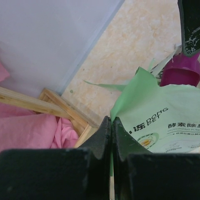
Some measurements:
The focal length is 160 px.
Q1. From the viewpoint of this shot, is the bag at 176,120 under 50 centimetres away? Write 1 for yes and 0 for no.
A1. 1

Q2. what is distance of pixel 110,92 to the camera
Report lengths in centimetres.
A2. 51.3 centimetres

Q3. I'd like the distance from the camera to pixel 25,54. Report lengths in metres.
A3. 0.473 metres

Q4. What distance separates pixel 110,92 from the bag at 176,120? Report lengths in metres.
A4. 0.322 metres

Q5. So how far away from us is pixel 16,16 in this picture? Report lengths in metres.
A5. 0.408 metres

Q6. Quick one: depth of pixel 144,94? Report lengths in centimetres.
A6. 16.1 centimetres

